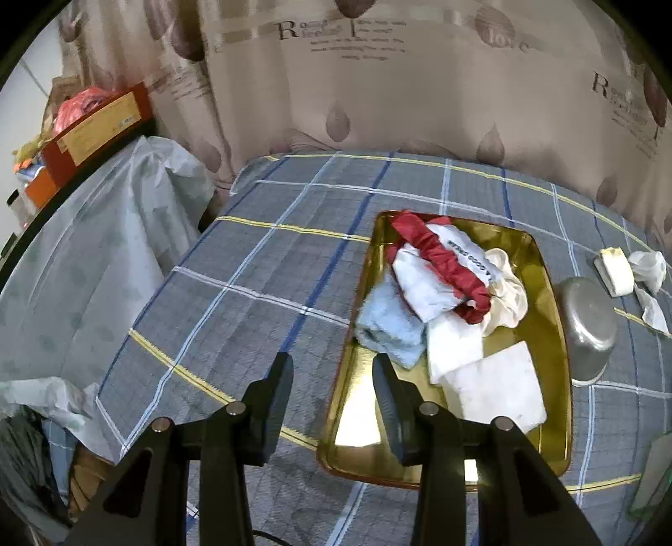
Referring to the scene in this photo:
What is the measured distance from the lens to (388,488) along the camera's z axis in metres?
0.142

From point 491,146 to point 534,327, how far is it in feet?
1.065

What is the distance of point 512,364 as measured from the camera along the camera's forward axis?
0.482ft

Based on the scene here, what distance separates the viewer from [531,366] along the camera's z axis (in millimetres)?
144

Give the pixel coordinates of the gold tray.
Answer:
(554, 336)

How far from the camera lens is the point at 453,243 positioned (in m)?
0.196

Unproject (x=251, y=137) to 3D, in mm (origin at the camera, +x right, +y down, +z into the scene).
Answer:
(-166, -317, 450)

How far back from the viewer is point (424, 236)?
202 millimetres

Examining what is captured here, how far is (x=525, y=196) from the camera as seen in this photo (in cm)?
31.5

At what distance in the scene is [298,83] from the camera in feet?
1.237

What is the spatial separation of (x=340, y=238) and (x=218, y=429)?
0.267 meters

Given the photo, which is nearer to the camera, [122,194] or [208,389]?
[208,389]

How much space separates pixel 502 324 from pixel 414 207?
199 mm

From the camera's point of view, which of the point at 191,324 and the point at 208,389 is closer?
the point at 208,389

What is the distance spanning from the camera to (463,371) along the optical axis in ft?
0.506

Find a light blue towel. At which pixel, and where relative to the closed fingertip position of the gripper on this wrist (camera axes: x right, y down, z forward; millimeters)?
[390, 331], offset (44, -4, 55)

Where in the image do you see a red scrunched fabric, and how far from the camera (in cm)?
[444, 264], 18.5 cm

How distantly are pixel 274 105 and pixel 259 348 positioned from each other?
46.8 cm

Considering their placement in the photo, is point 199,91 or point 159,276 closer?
point 199,91

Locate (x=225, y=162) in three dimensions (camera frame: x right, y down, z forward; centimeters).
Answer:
(-22.5, -27.0, 46.7)
